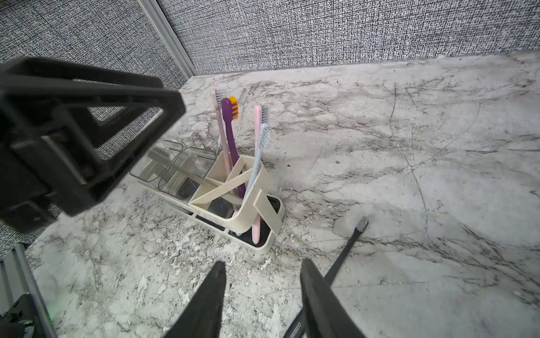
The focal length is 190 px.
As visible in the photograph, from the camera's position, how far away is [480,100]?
0.31 m

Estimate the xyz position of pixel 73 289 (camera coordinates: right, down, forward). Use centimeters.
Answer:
(-36.5, 22.5, 36.4)

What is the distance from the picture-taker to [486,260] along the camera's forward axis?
201 millimetres

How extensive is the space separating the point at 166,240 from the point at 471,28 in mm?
665

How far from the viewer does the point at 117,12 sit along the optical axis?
0.58 meters

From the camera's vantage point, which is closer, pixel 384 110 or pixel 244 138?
pixel 384 110

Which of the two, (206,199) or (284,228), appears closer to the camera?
(206,199)

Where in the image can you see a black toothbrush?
(348, 246)

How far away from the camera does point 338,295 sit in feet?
0.74

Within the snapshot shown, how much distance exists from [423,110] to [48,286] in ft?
2.64

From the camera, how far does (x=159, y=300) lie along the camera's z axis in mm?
295

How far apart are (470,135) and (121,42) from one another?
2.941 ft

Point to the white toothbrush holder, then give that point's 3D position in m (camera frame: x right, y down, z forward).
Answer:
(246,215), at (-0.018, 0.052, 0.207)

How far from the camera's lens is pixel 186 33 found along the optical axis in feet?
2.24

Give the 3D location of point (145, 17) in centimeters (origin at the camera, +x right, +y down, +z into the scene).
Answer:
(-40.2, -46.6, 64.3)

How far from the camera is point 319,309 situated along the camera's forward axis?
0.219 ft

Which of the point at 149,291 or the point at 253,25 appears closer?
the point at 149,291

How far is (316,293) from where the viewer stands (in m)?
0.07

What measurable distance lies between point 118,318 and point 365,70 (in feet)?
2.23
